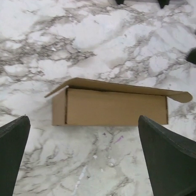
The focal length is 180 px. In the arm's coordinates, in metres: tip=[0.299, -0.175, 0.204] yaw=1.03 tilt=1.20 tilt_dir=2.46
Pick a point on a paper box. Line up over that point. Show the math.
Paper box: pixel (114, 107)
Where the gripper would land: (48, 137)
Gap right in the image ≈ 0.082 m
Gap up in the image ≈ 0.040 m
Image right, in the arm's axes = (cos(yaw), sin(yaw)) = (cos(1.03), sin(1.03)) = (0.515, 0.857)
Image up, in the arm's axes = (-sin(yaw), cos(yaw)) = (-0.857, 0.515)
Move = gap right × image right + gap up × image up = 0.082 × (0.515, 0.857) + 0.040 × (-0.857, 0.515) = (0.008, 0.091) m
Target = tip + move = (0.299, -0.175) + (0.008, 0.091) = (0.307, -0.084) m
Distance to move = √(0.008² + 0.091²) = 0.091 m
Lined up before moving (within 0.02 m)? 0.091 ≥ 0.02, so no
